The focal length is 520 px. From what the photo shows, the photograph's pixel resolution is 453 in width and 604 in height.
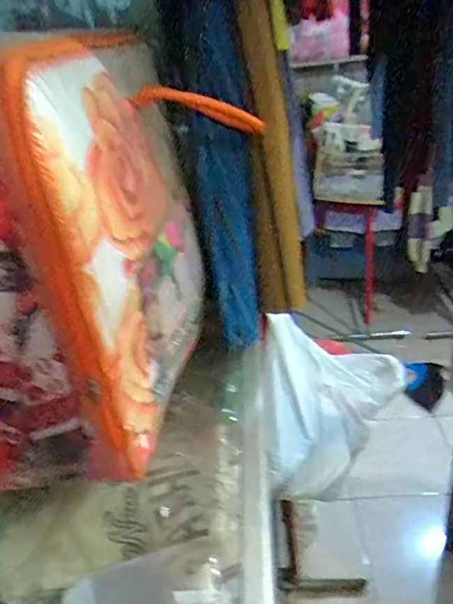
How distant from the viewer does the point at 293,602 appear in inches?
57.51

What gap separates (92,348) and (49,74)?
0.771 ft

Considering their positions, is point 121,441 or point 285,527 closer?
point 121,441

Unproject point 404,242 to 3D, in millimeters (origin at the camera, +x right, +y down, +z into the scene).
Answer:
(892, -297, 2632)

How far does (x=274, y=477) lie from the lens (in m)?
0.985

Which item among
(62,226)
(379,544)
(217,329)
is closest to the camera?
(62,226)

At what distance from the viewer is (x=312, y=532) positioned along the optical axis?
4.959 ft

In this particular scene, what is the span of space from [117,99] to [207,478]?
0.486m

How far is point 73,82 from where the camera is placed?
46.6cm

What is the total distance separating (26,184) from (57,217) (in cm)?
3.4

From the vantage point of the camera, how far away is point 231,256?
76.4 cm

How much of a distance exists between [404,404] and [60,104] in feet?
7.210

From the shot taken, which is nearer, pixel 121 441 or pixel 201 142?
pixel 121 441

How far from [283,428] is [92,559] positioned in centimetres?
45.4

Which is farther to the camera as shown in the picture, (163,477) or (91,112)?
(163,477)

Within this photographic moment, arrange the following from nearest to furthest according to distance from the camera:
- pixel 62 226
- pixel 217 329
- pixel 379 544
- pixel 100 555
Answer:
1. pixel 62 226
2. pixel 100 555
3. pixel 217 329
4. pixel 379 544

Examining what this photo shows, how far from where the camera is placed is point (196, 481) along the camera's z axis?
701 mm

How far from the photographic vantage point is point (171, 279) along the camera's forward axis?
24.06 inches

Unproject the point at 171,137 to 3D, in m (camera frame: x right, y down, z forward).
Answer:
(-0.078, -0.230, 0.742)

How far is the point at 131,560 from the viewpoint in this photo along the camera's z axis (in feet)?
2.182

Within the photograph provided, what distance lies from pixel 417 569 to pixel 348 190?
1644 mm

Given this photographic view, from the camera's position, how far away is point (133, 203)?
0.531 m

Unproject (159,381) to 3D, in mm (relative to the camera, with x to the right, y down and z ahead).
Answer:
(-77, 92, 593)
